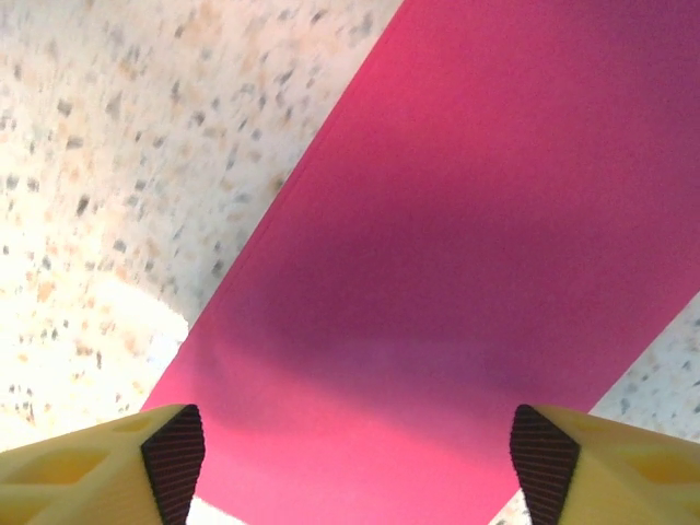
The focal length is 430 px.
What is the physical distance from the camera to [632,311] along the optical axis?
106 millimetres

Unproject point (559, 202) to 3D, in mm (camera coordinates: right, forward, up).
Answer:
(49, 100, 15)

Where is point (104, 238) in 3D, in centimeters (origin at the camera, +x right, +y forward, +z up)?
(-6.0, 10.3, 0.7)

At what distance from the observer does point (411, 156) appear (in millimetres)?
99

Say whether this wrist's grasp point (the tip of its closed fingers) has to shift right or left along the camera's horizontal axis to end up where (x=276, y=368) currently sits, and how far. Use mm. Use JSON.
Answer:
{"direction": "left", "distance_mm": 21}

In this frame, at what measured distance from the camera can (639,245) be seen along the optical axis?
0.10m

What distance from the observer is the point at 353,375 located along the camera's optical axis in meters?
0.11

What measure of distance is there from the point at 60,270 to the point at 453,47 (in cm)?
10.7

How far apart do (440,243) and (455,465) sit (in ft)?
0.20

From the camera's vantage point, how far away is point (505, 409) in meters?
0.11

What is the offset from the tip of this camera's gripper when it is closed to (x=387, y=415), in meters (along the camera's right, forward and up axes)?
(0.008, 0.019, -0.004)

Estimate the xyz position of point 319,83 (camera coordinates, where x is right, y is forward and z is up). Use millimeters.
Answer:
(-7, 95, 41)

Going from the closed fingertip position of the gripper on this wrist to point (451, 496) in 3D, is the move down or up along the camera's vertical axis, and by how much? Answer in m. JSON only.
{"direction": "down", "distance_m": 0.029}

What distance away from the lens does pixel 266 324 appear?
0.11m

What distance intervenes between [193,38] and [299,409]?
0.303 feet

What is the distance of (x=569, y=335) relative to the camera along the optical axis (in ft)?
0.35

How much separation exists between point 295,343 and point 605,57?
0.319ft

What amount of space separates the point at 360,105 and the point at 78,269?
0.261 ft

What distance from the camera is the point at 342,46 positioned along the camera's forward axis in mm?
94

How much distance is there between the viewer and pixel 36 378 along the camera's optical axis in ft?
0.37

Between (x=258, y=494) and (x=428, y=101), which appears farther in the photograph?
(x=258, y=494)

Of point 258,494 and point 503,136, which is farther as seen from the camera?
point 258,494

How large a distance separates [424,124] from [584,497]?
0.08 metres

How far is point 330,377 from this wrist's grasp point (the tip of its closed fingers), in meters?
0.02
